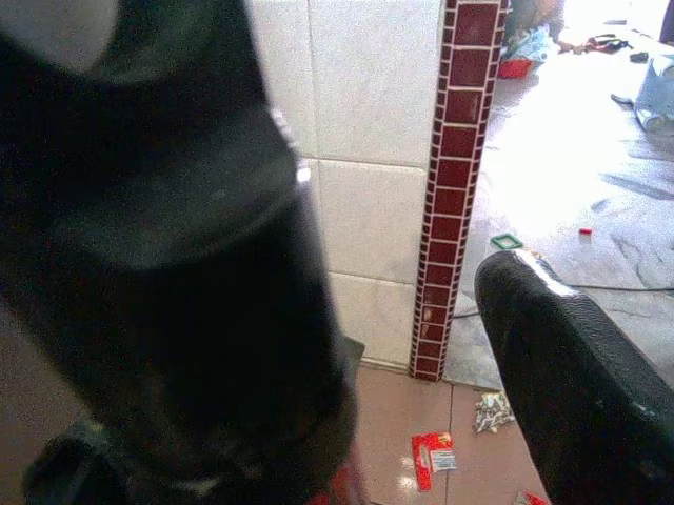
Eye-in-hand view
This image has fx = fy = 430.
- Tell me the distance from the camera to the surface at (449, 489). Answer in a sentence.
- Along the camera's viewing axis, the surface at (449, 489) is 76.7 cm out.
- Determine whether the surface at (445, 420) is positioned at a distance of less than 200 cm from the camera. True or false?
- True.
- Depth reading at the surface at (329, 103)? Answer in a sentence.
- The picture puts the surface at (329, 103) at a depth of 64.6 cm.
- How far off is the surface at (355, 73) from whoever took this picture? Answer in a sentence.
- The distance between the camera and the surface at (355, 73) comes out to 60.6 cm.
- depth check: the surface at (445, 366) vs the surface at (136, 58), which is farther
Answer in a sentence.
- Between the surface at (445, 366) and the surface at (136, 58), the object deeper in the scene is the surface at (445, 366).
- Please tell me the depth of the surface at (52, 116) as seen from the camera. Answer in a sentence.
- The surface at (52, 116) has a depth from the camera of 6.2 cm.
